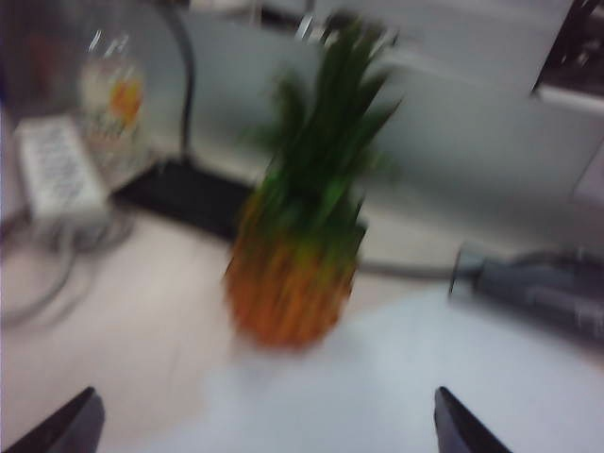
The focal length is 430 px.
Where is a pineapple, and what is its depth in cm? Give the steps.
Position in the image: (290, 273)
Edge pixels: (271, 346), (352, 25)
Apparent size = √((352 − 271)² + (346 − 25)²) = 331 px
Physical size ≈ 21.7 cm
Distance from the camera = focal length × physical size / apparent size = 430 × 21.7 / 331 = 28.2 cm
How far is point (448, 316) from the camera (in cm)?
38.6
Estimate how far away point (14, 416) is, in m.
0.27
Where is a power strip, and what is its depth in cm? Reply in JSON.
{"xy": [66, 191], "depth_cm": 38.1}
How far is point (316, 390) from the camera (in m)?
0.31
